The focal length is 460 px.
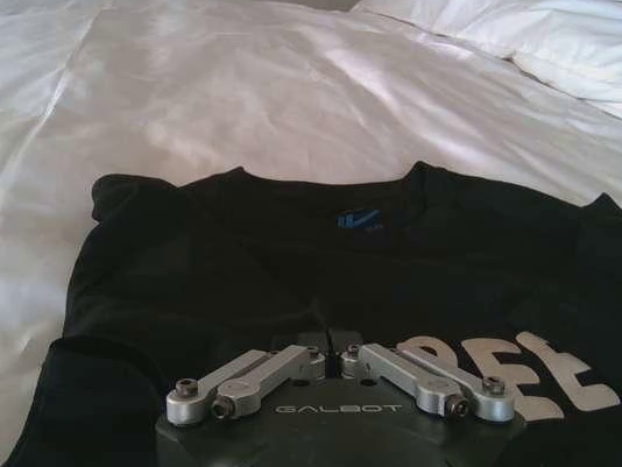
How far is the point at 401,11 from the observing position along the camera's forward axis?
4.071ft

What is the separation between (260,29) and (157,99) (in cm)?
44.3

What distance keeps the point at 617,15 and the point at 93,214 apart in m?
0.870

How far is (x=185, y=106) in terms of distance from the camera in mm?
502

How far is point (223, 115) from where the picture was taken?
488mm

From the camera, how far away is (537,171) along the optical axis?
0.481m

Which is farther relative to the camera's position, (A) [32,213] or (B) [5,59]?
(B) [5,59]

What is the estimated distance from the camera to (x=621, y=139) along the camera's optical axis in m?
0.598

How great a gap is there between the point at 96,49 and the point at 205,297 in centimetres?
52.4

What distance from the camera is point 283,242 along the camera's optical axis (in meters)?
0.315

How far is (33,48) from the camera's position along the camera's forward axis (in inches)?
23.89

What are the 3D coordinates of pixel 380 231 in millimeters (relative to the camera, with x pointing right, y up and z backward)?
(53, 2, -356)

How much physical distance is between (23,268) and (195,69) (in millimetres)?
443

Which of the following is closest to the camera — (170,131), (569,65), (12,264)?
(12,264)

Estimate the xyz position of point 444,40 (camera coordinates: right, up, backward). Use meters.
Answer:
(0.290, 0.421, -1.005)

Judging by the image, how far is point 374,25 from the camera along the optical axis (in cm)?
115.2

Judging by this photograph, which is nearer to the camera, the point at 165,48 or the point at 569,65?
the point at 165,48

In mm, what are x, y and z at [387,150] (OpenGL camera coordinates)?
(76, 83, -463)

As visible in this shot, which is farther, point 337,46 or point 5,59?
point 337,46

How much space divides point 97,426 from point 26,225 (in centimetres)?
17.2

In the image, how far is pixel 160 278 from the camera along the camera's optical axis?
0.263m

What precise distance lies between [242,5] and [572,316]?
3.644 ft

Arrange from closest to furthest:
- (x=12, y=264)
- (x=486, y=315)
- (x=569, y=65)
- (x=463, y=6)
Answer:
(x=12, y=264), (x=486, y=315), (x=569, y=65), (x=463, y=6)
